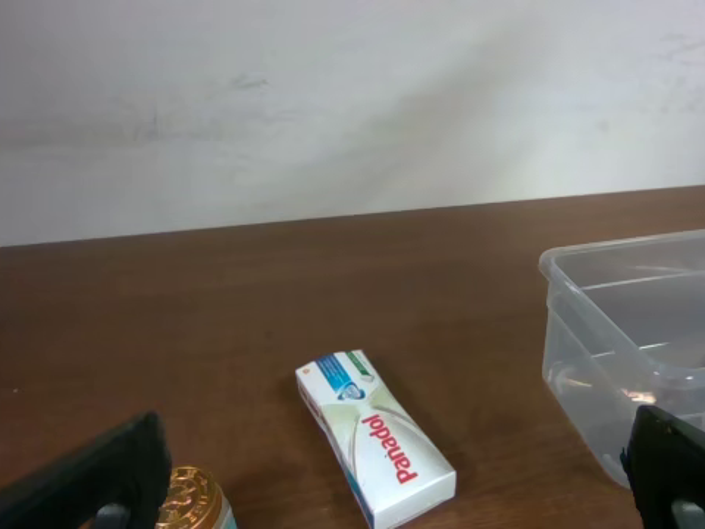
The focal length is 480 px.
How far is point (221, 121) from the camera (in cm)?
55.4
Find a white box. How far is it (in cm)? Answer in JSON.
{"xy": [375, 456], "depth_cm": 26.7}
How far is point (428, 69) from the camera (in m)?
0.569
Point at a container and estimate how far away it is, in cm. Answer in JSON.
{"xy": [595, 363], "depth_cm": 27.8}
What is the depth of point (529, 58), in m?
0.584
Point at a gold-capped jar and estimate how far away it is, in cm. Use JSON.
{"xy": [193, 498], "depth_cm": 21.8}
